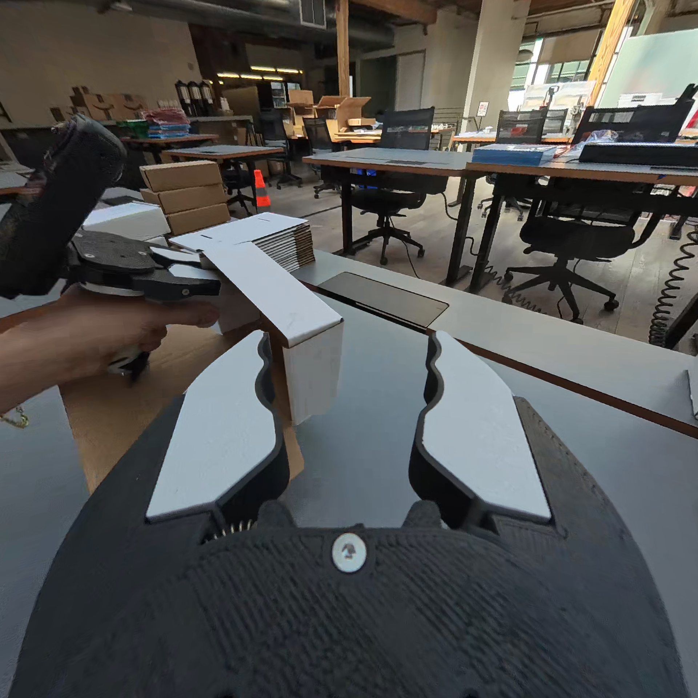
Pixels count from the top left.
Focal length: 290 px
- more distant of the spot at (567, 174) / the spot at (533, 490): the spot at (567, 174)
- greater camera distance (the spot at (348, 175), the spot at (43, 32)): the spot at (43, 32)
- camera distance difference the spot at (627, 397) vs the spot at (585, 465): 7 cm
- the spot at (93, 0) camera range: 435 cm
